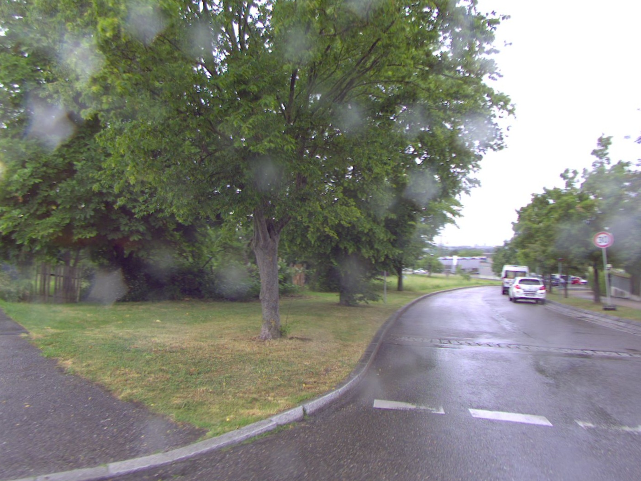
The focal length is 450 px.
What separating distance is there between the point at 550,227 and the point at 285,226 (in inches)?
563

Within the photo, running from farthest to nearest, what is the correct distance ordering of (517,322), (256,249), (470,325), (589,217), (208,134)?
(589,217) > (517,322) > (470,325) > (256,249) > (208,134)

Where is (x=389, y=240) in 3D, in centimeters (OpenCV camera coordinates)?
(214, 1, 1451)

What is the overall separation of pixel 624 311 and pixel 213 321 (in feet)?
43.7

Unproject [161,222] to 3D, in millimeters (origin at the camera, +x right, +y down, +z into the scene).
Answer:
(-5455, -594, 15168)

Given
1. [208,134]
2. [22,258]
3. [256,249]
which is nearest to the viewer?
[208,134]

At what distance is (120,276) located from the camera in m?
14.7

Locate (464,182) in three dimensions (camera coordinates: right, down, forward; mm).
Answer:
(4734, -1856, 15581)

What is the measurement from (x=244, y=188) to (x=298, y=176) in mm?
2444

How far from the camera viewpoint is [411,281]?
32.7 m

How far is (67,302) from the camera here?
11.2 m

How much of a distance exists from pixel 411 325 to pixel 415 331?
110 centimetres

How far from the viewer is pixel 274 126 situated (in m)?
4.72

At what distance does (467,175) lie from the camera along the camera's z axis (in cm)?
1563

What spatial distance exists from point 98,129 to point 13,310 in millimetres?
4232

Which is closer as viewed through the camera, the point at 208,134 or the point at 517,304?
the point at 208,134

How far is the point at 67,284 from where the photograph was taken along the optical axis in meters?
14.2

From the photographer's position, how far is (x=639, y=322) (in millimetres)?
13576

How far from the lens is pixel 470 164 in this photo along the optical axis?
1691 cm

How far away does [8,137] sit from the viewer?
11.7 meters

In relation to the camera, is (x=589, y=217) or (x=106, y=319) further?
(x=589, y=217)

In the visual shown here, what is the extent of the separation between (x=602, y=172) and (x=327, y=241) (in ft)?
50.7

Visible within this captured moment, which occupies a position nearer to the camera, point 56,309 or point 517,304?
point 56,309
